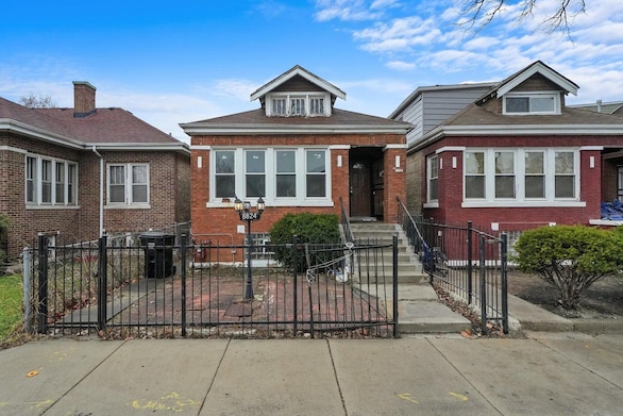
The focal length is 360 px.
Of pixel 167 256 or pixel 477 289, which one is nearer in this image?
pixel 477 289

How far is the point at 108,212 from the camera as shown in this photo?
14.0 metres

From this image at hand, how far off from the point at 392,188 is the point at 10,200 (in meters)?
11.9

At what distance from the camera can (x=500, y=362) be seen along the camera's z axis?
468cm

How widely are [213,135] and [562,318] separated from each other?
9.98 metres

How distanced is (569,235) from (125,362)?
7.34 m

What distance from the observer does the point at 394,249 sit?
5.50 meters

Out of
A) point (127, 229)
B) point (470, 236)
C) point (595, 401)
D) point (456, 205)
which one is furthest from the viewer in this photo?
point (127, 229)

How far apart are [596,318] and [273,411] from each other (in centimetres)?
597

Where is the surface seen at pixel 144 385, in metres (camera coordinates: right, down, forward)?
(-1.84, 1.95, 3.89)

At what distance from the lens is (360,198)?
46.5ft

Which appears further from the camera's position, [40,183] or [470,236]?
[40,183]

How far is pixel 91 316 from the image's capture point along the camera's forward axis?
6065mm

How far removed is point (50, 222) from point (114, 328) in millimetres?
9082

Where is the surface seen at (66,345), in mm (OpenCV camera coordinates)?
(-3515, 1966, 5031)

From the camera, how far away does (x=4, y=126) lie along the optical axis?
1012 centimetres

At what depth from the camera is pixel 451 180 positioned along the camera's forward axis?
1162 centimetres

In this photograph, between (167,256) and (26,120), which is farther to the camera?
(26,120)

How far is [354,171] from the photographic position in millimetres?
14249

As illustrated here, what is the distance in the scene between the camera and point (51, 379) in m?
4.02

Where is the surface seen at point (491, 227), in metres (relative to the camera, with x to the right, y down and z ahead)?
(5.79, 0.61, 11.69)

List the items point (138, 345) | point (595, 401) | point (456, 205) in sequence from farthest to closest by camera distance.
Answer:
1. point (456, 205)
2. point (138, 345)
3. point (595, 401)

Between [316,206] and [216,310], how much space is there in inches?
228
